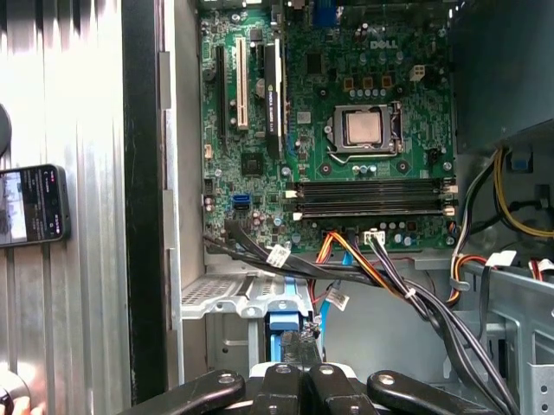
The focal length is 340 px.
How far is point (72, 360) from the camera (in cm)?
35.8
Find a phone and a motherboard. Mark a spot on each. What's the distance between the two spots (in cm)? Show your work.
Phone: at (33, 202), depth: about 34.6 cm
Motherboard: at (327, 105), depth: about 33.6 cm
Offset across the image: about 31.4 cm
Depth offset = 34.6 - 33.6 = 1.0 cm
Straight-line distance = sqrt(offset across the image^2 + depth offset^2) = sqrt(31.4^2 + 1.0^2) = 31.4 cm
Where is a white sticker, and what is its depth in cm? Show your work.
Pixel: (503, 258)
Opposite edges: (487, 259), (513, 258)
Apparent size = sqrt((513 - 487)^2 + (259 - 258)^2) = 26 px
Physical size: about 2.1 cm
Depth = focal length * physical size / apparent size = 340 * 2.1 / 26 = 27.5 cm
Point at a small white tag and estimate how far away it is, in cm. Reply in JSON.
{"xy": [278, 257], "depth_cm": 26.5}
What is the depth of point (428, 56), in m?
0.33
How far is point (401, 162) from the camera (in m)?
0.33
